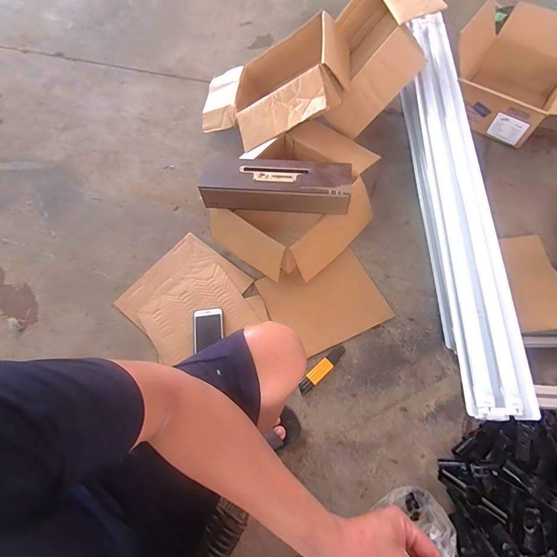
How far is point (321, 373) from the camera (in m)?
0.814
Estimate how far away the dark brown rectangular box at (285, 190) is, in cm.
85.3
